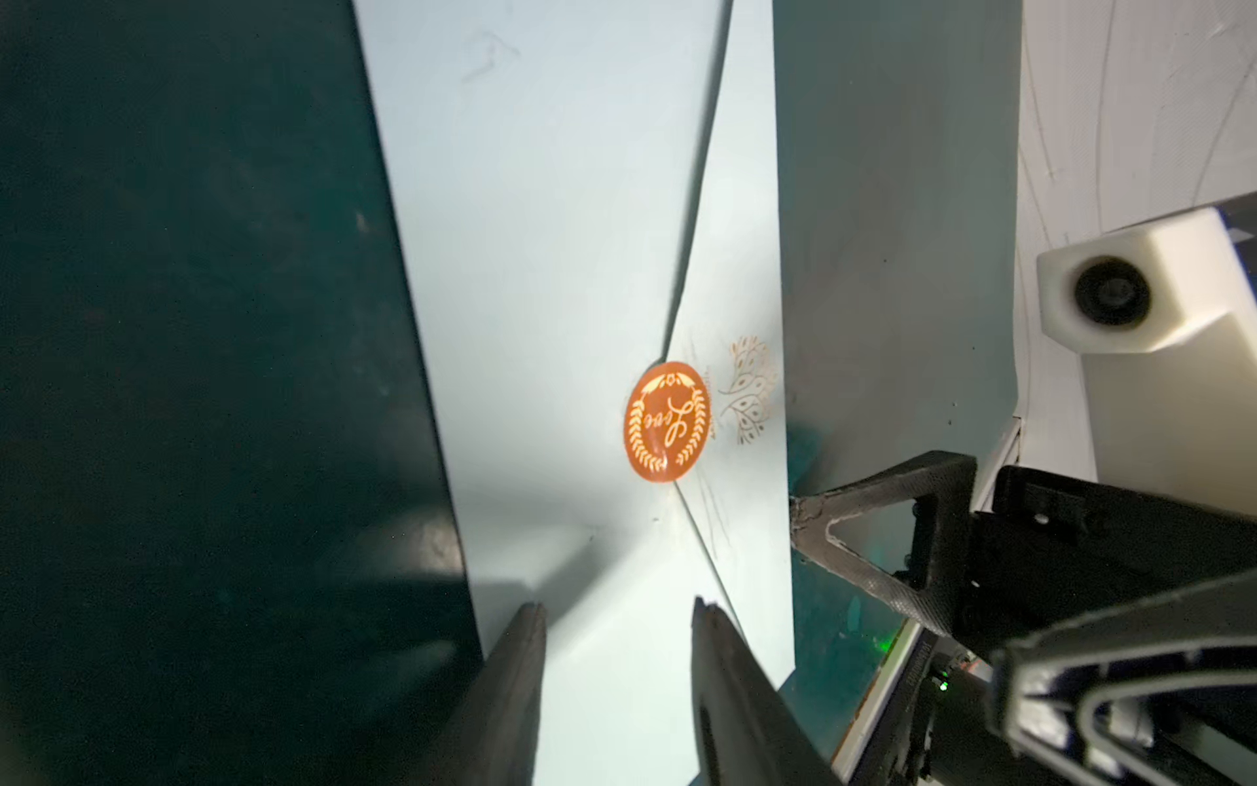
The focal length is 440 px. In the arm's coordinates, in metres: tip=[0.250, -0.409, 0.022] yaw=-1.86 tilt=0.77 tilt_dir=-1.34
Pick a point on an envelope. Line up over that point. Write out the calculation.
Envelope: pixel (586, 198)
Where the gripper would land: (590, 603)
Error right in the image ~ -0.001 m
Error up in the image ~ 0.086 m
Image right, in the arm's axes = (cos(yaw), sin(yaw)) = (cos(-1.86), sin(-1.86)) = (-0.285, -0.958)
Image up, in the arm's axes = (-sin(yaw), cos(yaw)) = (0.958, -0.285)
Move = error right * image right + error up * image up = -0.001 * (-0.285, -0.958) + 0.086 * (0.958, -0.285) = (0.083, -0.024) m
Target = tip + move = (0.250, -0.409) + (0.083, -0.024) = (0.333, -0.433) m
Length of the move = sqrt(0.083**2 + (-0.024)**2) = 0.086 m
Lined up to begin with (within 0.02 m)? 0.086 >= 0.02, so no
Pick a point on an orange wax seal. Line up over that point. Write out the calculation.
Orange wax seal: pixel (670, 402)
Where the gripper would land: (590, 603)
Error right in the image ~ 0.025 m
Error up in the image ~ 0.043 m
Image right, in the arm's axes = (cos(yaw), sin(yaw)) = (cos(-1.86), sin(-1.86)) = (-0.285, -0.958)
Image up, in the arm's axes = (-sin(yaw), cos(yaw)) = (0.958, -0.285)
Move = error right * image right + error up * image up = 0.025 * (-0.285, -0.958) + 0.043 * (0.958, -0.285) = (0.034, -0.036) m
Target = tip + move = (0.250, -0.409) + (0.034, -0.036) = (0.284, -0.445) m
Length of the move = sqrt(0.034**2 + (-0.036)**2) = 0.050 m
Lined up to begin with (within 0.02 m)? 0.050 >= 0.02, so no
